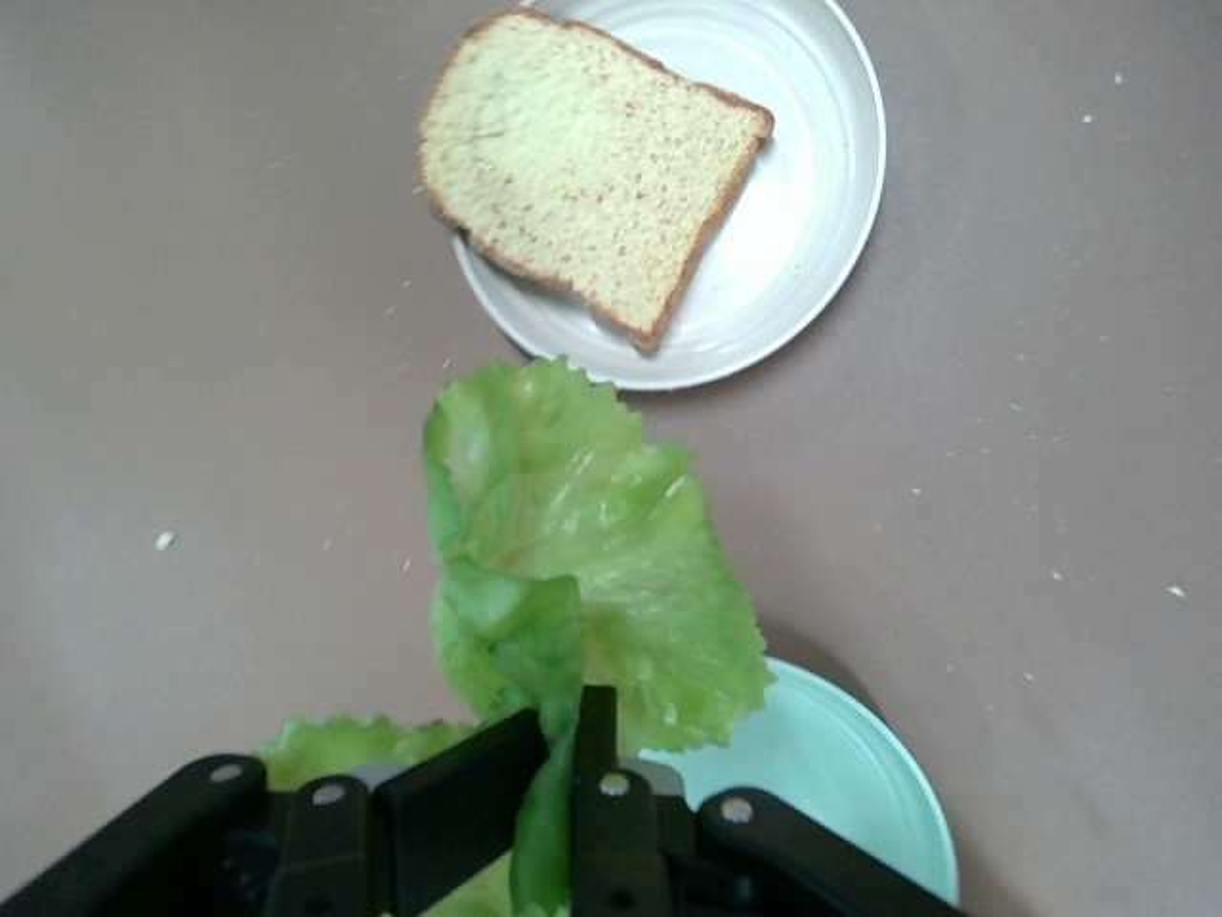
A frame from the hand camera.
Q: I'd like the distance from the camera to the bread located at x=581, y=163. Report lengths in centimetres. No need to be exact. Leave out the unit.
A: 33
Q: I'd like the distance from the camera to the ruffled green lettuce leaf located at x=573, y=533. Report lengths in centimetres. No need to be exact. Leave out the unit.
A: 19
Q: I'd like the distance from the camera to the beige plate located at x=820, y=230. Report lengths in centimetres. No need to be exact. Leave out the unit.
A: 33
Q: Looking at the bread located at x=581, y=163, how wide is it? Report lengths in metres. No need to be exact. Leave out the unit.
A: 0.14
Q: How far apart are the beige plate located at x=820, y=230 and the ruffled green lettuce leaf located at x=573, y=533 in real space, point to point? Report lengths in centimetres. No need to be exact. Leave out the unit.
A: 21
